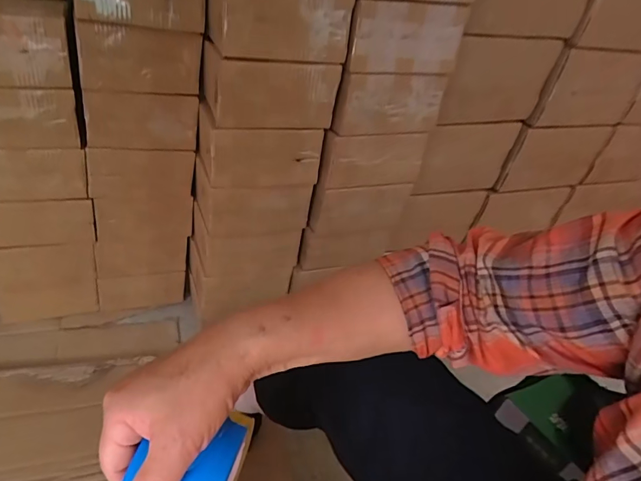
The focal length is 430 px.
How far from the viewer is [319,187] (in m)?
0.741

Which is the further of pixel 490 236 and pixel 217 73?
pixel 217 73

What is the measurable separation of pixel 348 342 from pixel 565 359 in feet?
0.470

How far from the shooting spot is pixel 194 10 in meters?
0.630

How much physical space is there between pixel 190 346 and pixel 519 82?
88.2cm

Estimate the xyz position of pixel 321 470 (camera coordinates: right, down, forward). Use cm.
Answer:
(0.0, 37.9, 70.5)

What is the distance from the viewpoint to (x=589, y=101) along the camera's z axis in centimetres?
103.0

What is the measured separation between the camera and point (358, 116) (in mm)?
703

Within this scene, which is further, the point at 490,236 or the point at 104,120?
the point at 104,120

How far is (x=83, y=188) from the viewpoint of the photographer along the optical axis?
0.707 meters

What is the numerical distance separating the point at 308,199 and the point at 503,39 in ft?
1.510

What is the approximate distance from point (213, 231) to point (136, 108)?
240 millimetres

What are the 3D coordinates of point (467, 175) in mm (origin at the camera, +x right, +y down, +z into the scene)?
(321, -143, 981)

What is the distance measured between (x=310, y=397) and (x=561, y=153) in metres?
0.954

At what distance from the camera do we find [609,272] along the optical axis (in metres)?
0.265

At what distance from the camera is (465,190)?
1010 mm

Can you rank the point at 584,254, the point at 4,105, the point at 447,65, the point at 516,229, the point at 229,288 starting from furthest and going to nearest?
the point at 516,229, the point at 229,288, the point at 447,65, the point at 4,105, the point at 584,254

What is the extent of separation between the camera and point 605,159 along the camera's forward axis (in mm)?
1169

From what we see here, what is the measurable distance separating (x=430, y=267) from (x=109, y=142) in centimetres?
59.1

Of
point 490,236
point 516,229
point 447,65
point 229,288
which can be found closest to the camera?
point 490,236

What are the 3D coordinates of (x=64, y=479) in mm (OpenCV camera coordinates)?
(-383, 356, 599)

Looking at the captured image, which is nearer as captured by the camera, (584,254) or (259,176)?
(584,254)

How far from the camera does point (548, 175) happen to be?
1114 millimetres
